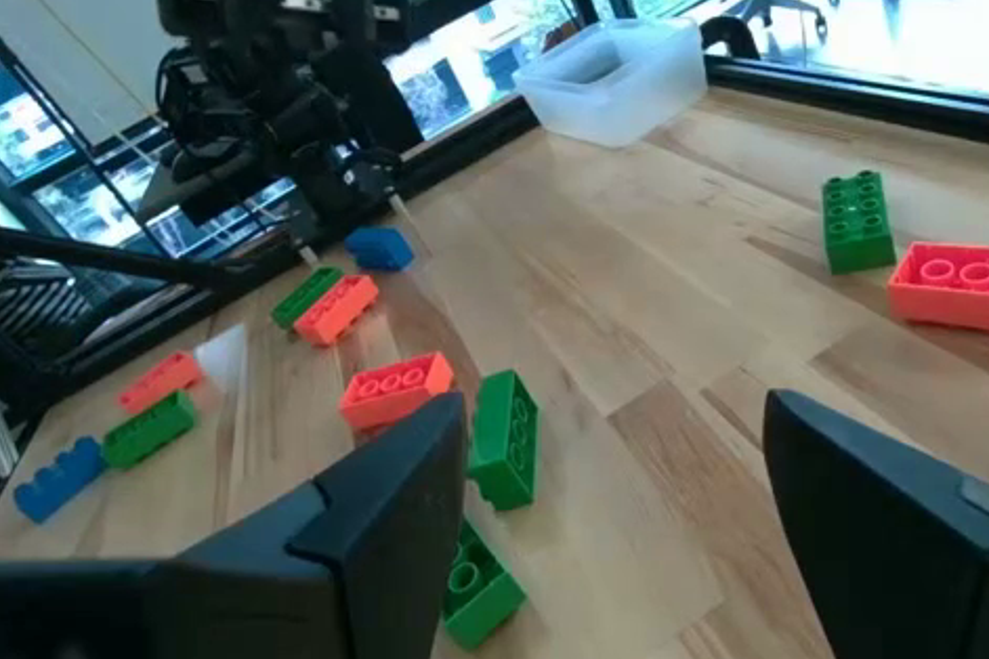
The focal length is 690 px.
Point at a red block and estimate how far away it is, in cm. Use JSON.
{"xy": [389, 391], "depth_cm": 40.1}
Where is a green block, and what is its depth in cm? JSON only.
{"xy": [861, 248], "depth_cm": 34.7}
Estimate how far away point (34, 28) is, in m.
2.82
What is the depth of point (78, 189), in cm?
322.5
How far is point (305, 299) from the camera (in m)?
0.58
